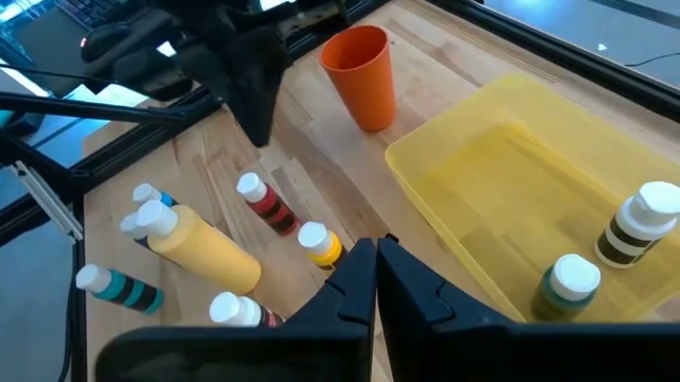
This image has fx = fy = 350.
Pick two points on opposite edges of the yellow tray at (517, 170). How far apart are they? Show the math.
Actual size ~ 25.9 cm
Edge pixels: (473, 96), (648, 310)
Size in the image = sqrt((648 - 473)**2 + (310 - 96)**2) = 276 px
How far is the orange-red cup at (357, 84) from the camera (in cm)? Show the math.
Actual size ~ 13.1 cm
Edge pixels: (352, 27), (362, 129)
Size in the image = sqrt((362 - 352)**2 + (129 - 27)**2) = 102 px
Distance = focal length * actual size / size in the image = 350 * 13.1 / 102 = 45.0 cm
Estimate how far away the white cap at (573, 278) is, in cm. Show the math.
Actual size ~ 3.0 cm
Edge pixels: (562, 298), (585, 260)
Size in the image = sqrt((585 - 562)**2 + (298 - 260)**2) = 44 px
Distance = focal length * actual size / size in the image = 350 * 3.0 / 44 = 23.9 cm
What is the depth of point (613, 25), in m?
1.59
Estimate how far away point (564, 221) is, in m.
0.35
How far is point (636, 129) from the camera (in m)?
0.38
